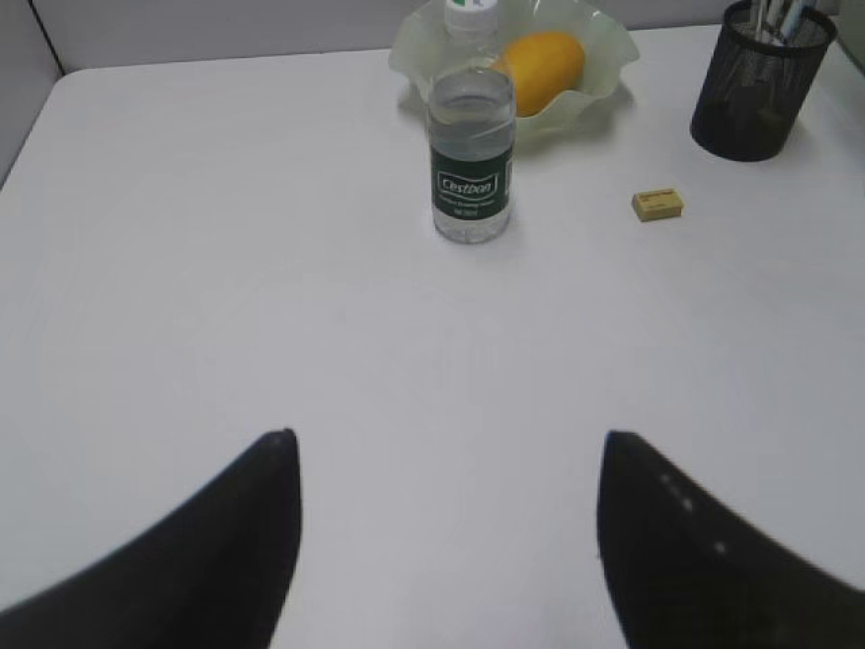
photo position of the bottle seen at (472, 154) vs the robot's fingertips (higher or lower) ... higher
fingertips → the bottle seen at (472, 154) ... 33.3 cm
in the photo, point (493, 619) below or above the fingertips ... below
